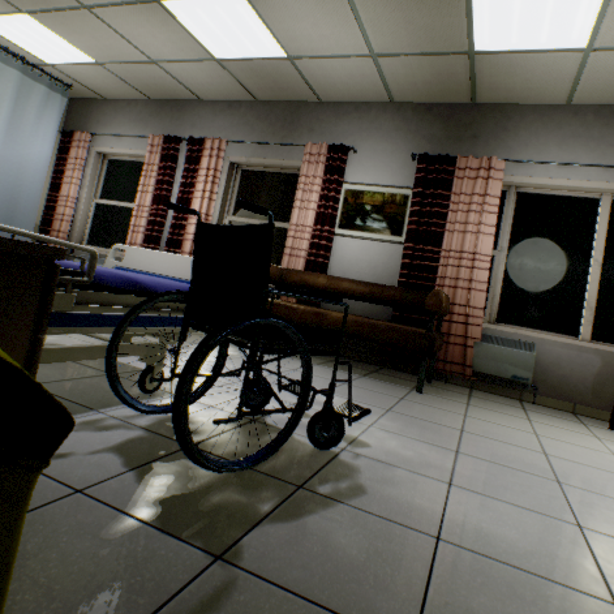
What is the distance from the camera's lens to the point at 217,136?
242 inches

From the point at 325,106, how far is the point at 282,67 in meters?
0.87

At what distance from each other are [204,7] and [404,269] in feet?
11.2

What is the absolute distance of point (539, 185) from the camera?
4.41 metres

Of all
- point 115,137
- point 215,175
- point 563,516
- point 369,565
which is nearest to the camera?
point 369,565

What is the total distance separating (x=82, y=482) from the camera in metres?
1.39

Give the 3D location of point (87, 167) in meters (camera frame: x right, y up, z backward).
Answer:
(-3.67, 2.39, -7.16)

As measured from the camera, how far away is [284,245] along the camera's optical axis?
5741 mm

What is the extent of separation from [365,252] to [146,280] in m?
3.41

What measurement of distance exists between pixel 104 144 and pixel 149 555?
7.44 meters

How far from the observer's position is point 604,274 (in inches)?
167

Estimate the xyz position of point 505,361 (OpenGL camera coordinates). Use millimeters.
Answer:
(2118, -566, -4355)

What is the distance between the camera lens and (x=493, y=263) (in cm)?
464

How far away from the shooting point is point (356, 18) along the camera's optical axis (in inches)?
144

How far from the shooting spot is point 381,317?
16.5 ft

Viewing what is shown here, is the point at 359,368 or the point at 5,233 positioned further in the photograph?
the point at 359,368

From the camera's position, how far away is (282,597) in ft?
3.39

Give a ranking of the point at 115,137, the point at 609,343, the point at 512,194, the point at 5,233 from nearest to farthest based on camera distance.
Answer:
the point at 5,233, the point at 609,343, the point at 512,194, the point at 115,137

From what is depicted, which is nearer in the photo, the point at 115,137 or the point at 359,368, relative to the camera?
the point at 359,368

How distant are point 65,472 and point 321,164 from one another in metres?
4.57

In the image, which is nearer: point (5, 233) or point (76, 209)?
point (5, 233)

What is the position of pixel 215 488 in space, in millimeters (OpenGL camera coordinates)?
(-299, -600, -1487)

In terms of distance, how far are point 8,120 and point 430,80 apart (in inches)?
154
